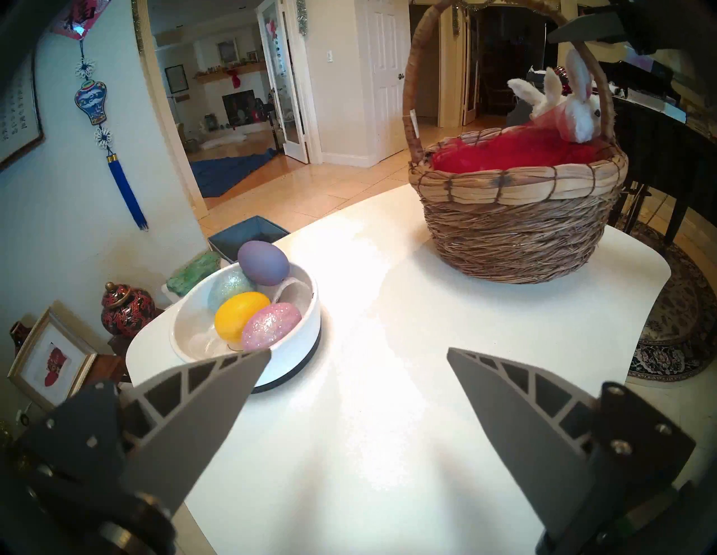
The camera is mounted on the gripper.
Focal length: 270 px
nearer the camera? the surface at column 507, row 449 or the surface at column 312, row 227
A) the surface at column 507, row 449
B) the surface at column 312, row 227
A
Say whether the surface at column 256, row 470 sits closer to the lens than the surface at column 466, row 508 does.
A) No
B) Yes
A
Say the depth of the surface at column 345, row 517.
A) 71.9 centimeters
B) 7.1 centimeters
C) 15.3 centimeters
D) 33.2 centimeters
C
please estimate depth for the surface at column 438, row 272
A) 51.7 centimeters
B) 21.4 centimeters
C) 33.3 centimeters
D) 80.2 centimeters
C
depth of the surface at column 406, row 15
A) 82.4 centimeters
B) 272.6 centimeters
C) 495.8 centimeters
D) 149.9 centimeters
B
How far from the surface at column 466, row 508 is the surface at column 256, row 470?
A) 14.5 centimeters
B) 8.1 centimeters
A
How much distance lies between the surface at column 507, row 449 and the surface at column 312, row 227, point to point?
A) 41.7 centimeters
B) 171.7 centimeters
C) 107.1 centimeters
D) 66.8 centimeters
A
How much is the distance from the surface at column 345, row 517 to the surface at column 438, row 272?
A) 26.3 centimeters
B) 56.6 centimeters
A
